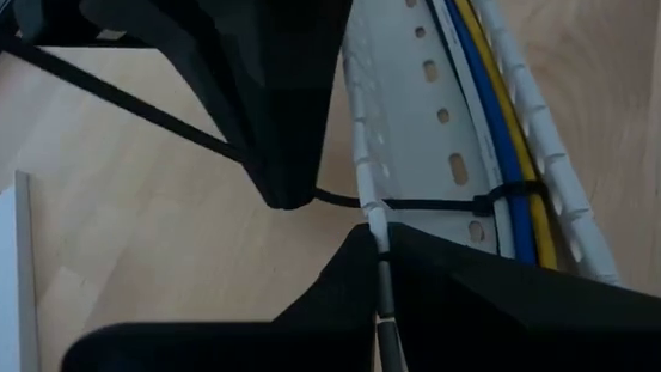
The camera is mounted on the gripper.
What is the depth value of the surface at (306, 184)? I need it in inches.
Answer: Approx. 4.2 in
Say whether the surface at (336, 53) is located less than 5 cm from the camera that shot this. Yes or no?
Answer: No
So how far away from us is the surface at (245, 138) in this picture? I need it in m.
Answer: Approx. 0.105 m
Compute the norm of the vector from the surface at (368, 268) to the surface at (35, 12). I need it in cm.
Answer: Approx. 13.7 cm
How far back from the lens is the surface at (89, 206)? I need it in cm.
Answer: Approx. 23.2 cm
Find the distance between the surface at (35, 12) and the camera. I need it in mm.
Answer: Approx. 128 mm
